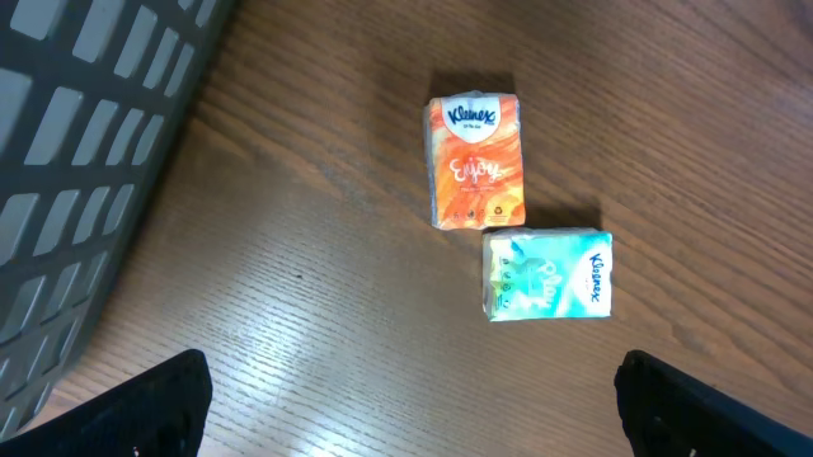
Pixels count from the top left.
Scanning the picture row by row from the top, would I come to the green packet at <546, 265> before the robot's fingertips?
yes

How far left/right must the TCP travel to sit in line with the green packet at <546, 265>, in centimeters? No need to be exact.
right 8 centimeters

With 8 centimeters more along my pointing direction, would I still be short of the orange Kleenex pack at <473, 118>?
yes

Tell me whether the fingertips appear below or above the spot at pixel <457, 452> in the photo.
above

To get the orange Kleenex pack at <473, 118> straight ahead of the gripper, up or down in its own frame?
up

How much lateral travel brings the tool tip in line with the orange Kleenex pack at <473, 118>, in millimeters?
right 36 millimeters

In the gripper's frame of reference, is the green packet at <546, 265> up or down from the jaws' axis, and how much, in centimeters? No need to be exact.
down 5 centimeters

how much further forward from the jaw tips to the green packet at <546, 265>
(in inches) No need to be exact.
~5 inches

